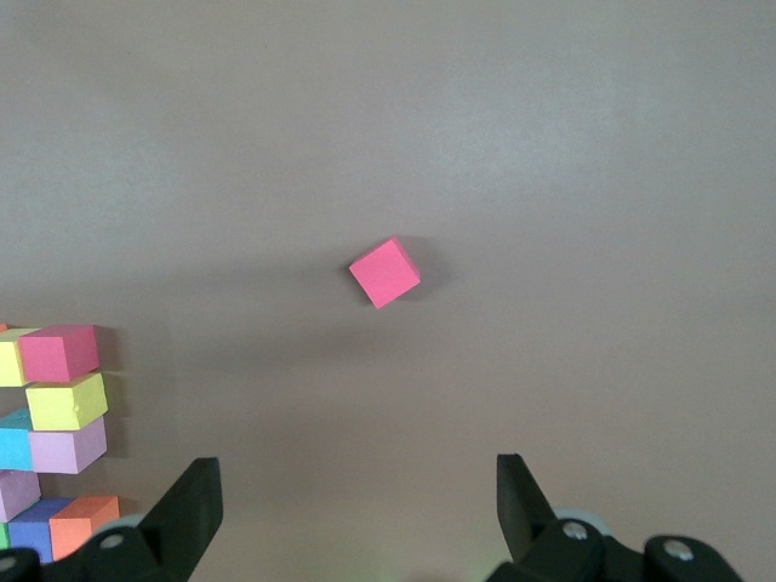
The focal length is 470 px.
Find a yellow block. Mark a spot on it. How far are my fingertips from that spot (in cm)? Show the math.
Where the fingertips would meet: at (360, 463), depth ≈ 16.4 cm
Yellow block: at (61, 406), depth ≈ 60.2 cm
Forward = object depth − fingertip depth = 60.2 − 16.4 = 43.8 cm
Right of the fingertips ≈ -41.7 cm
Down from the fingertips ≈ 8.8 cm
Distance = √(forward² + right² + down²) = √(43.8² + (-41.7)² + 8.8²) = 61.1 cm
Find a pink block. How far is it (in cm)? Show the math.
Position in the image: (386, 272)
Edge pixels: (363, 288), (409, 257)
Size in pixels = √((409 − 363)² + (288 − 257)²) = 55 px
Real size ≈ 6.5 cm
Distance = focal length × real size / size in pixels = 470 × 6.5 / 55 = 55.5 cm
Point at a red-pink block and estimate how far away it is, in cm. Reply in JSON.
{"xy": [57, 352], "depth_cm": 58.7}
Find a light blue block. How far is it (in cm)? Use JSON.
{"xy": [15, 424], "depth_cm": 62.7}
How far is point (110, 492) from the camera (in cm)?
69.8
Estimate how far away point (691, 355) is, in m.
0.595
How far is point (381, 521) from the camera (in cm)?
67.6
